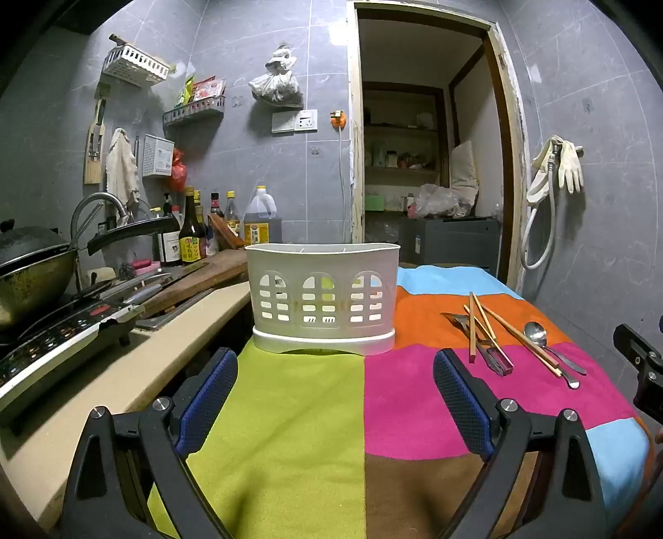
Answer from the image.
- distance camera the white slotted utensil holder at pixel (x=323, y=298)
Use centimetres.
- ~28 centimetres
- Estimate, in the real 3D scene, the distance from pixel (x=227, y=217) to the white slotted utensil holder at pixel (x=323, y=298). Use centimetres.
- ~77 centimetres
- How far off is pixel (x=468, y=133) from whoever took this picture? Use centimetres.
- ~147 centimetres
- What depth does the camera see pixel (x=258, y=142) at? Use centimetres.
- ~83 centimetres
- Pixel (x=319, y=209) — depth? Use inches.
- ~35 inches
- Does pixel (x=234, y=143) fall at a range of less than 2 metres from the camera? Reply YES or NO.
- YES
